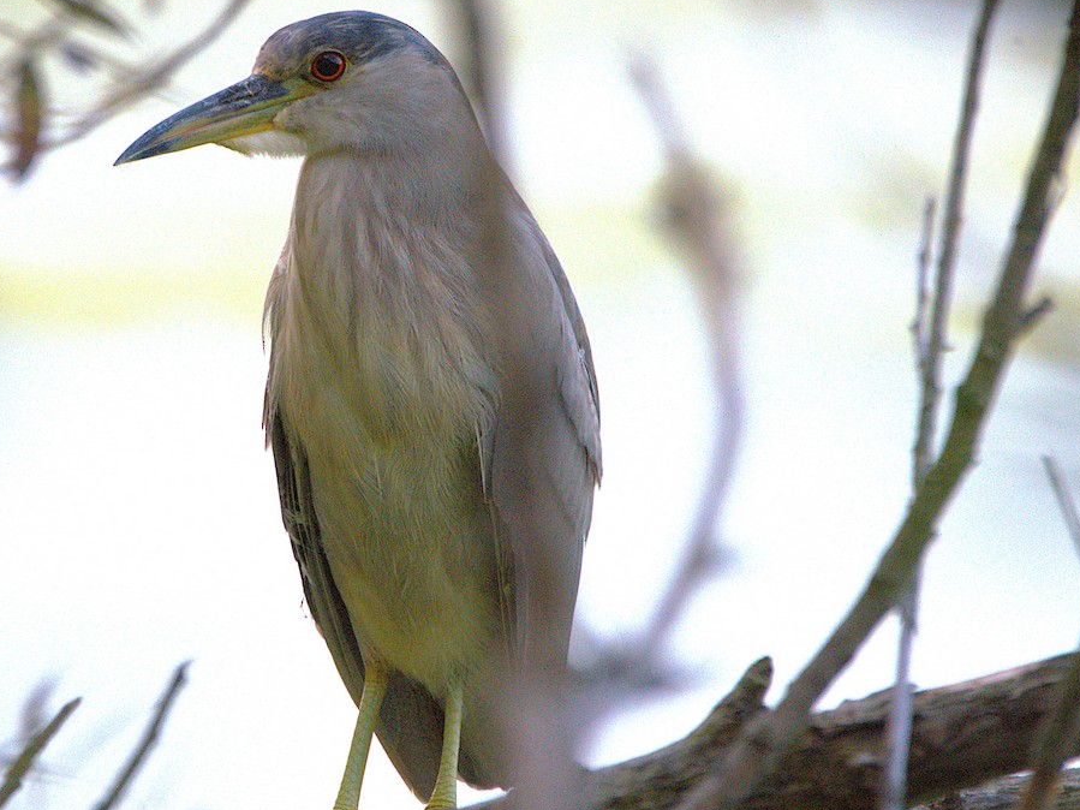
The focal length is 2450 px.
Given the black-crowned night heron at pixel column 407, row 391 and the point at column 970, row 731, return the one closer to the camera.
The point at column 970, row 731
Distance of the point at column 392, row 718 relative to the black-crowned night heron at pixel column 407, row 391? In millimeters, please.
188 mm
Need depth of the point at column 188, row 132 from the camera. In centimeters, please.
115.4 cm
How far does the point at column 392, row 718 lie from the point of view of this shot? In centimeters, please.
121.8 cm
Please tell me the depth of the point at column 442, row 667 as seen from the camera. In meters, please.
1.171 m
